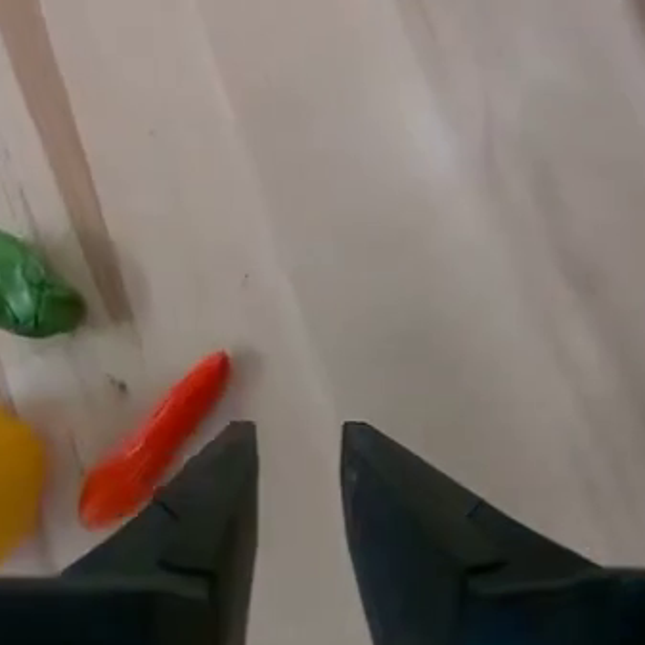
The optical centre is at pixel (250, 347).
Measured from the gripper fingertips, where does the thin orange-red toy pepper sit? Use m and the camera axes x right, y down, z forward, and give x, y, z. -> -0.034, 0.005, 0.046
